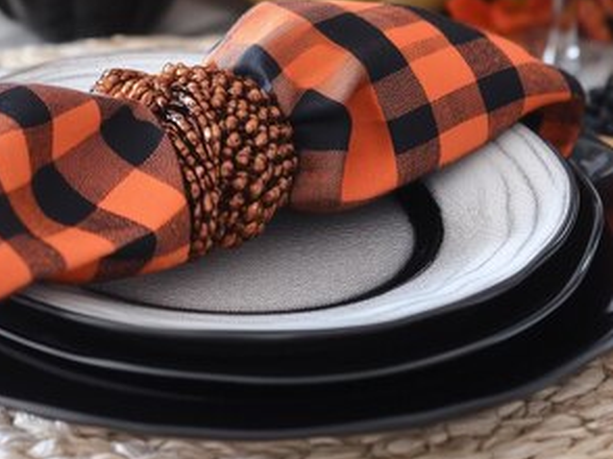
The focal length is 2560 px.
From the viewpoint of this photo, the orange and black buffalo check napkin is 0.841 m away.
The copper beaded ring at pixel (217, 147) sits 0.852 m from the camera.
